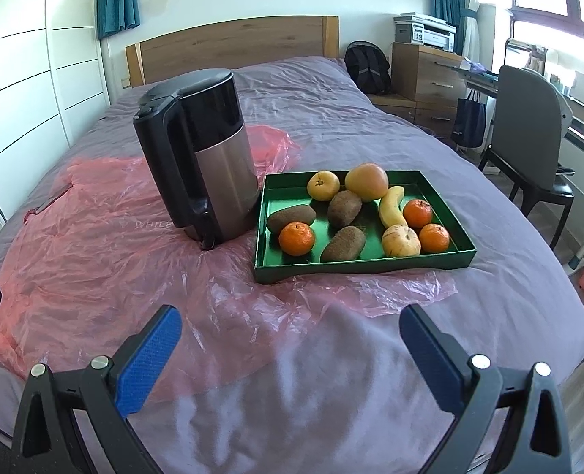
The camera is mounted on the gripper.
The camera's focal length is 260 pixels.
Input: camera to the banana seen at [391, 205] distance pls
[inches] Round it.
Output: 14 inches
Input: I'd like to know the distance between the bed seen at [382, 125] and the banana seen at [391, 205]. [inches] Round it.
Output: 21 inches
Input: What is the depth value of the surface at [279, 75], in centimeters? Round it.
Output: 123 centimeters
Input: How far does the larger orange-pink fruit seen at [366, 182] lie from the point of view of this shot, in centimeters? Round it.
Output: 39 centimeters
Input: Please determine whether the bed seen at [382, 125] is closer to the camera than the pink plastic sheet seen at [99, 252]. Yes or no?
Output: No
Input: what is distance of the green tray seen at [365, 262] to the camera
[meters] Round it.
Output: 0.29 meters
